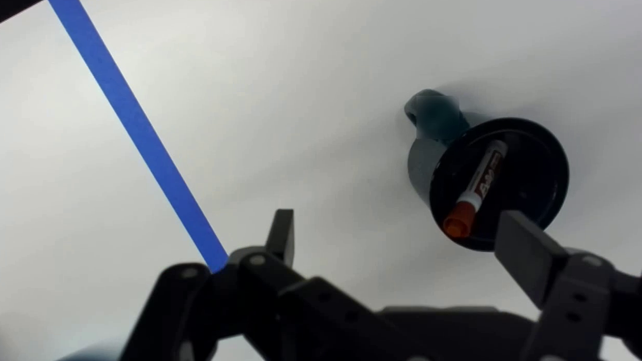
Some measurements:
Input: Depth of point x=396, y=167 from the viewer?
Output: Point x=396, y=167 lies at roughly 14.3 inches from the camera.
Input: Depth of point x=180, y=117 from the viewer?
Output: Point x=180, y=117 lies at roughly 13.5 inches from the camera.
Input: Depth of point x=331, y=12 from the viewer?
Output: Point x=331, y=12 lies at roughly 12.6 inches from the camera.
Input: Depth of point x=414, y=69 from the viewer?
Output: Point x=414, y=69 lies at roughly 13.2 inches from the camera.
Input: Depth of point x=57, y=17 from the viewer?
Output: Point x=57, y=17 lies at roughly 12.4 inches from the camera.
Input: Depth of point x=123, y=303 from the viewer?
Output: Point x=123, y=303 lies at roughly 15.6 inches from the camera.
